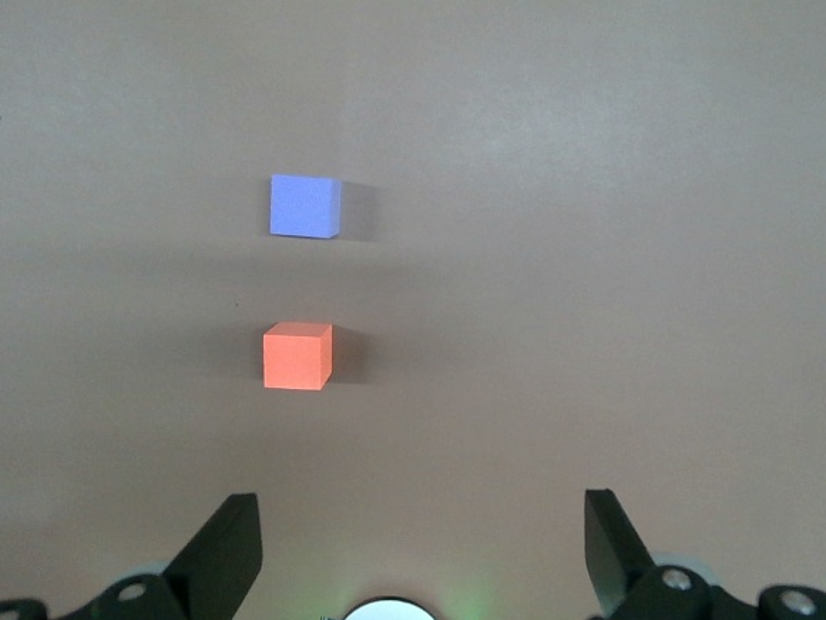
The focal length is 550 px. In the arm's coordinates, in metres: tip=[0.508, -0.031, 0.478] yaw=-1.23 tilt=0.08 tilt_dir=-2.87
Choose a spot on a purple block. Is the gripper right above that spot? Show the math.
Purple block: at (306, 207)
Spot straight below the gripper: (447, 271)
Offset right in the picture ≈ -0.142 m
Offset up in the picture ≈ 0.076 m
Picture right, in the arm's axes = (cos(yaw), sin(yaw)) = (cos(-1.23), sin(-1.23)) = (0.334, -0.942)
Picture up, in the arm's axes = (-sin(yaw), cos(yaw)) = (0.942, 0.334)
Move = offset right × picture right + offset up × picture up = -0.142 × (0.334, -0.942) + 0.076 × (0.942, 0.334) = (0.024, 0.159) m
New position = tip + move = (0.508, -0.031) + (0.024, 0.159) = (0.532, 0.128) m
Length of the move = √(0.024² + 0.159²) = 0.161 m
Lined up (within 0.02 m)? 0.161 ≥ 0.02, so no
